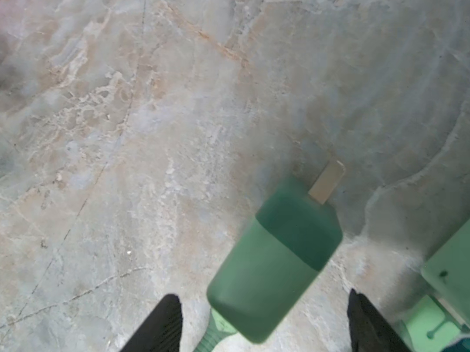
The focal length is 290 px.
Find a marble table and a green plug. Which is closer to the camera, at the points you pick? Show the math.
Marble table: at (240, 21), depth ≈ 13.8 cm
Green plug: at (277, 256), depth ≈ 9.2 cm
Depths: 9.2 < 13.8
Answer: green plug
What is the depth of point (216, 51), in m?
0.140
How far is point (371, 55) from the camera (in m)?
0.129
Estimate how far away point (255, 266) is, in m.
0.094
